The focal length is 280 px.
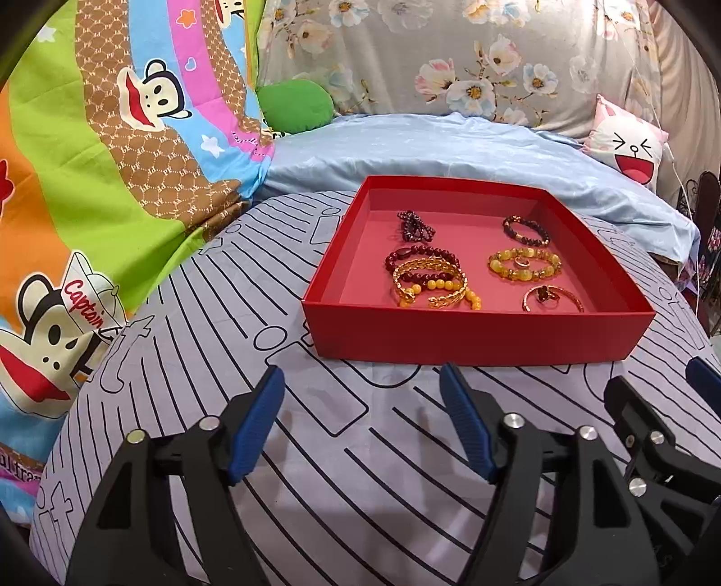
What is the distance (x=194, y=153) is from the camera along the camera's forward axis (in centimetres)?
39.1

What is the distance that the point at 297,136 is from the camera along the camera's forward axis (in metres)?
0.800

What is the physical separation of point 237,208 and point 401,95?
3.160ft

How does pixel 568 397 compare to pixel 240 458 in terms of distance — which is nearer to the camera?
pixel 240 458

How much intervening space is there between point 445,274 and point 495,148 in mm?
557

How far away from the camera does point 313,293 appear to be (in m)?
0.162

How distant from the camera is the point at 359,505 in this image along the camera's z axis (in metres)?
0.106

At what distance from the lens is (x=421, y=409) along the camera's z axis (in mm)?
145

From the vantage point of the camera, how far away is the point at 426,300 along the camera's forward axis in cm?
21.2

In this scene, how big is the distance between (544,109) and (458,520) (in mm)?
1411

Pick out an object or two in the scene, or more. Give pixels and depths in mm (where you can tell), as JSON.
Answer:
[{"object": "red box", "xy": [477, 333], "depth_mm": 140}, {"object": "dark red beads", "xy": [448, 257]}]

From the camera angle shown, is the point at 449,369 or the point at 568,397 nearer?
the point at 449,369

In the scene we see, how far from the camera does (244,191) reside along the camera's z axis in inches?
18.10

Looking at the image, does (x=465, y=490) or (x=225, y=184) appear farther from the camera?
(x=225, y=184)

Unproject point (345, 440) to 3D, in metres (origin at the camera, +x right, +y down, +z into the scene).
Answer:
(-0.008, 0.080, 0.135)

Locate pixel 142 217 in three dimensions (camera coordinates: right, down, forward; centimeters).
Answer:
(-32.0, -11.2, 30.2)

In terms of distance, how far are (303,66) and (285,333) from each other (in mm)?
1262

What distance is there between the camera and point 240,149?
1.680ft
